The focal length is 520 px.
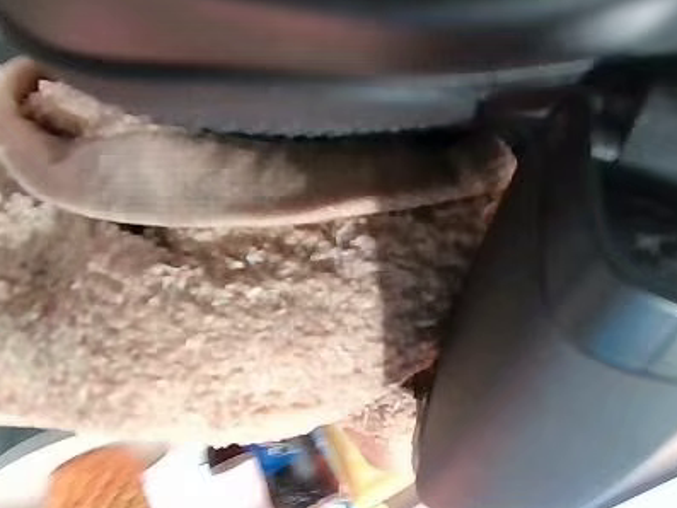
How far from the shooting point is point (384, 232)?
74 mm

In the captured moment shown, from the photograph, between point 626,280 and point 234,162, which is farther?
point 234,162

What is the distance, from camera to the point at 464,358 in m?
0.072

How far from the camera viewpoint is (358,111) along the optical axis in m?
0.064

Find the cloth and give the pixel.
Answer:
(121,312)

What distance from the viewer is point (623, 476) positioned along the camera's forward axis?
72 millimetres

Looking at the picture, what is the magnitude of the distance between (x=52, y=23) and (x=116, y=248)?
1.22 inches

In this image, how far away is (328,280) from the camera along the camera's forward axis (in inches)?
2.92

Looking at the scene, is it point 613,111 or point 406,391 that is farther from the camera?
point 406,391

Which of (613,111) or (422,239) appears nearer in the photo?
(613,111)

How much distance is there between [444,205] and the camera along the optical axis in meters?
0.073

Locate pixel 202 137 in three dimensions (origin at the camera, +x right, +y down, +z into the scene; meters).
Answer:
(-0.017, -0.015, 0.071)

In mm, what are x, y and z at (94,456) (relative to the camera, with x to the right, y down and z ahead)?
(-250, 210, 552)

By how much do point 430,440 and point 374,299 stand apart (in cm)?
2.7

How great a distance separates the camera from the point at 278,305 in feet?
0.246

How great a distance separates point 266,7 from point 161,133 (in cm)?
2.8

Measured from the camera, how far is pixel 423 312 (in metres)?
0.076

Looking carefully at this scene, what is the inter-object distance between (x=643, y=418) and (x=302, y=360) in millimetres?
48
